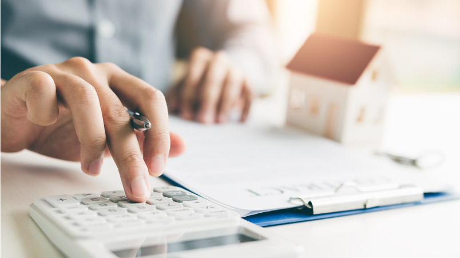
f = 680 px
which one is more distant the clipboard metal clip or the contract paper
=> contract paper
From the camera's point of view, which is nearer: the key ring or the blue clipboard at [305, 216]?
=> blue clipboard
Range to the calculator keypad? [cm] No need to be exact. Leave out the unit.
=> 46
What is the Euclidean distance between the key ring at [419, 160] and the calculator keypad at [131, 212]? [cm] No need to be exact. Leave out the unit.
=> 34
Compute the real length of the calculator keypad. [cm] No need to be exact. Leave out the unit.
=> 12
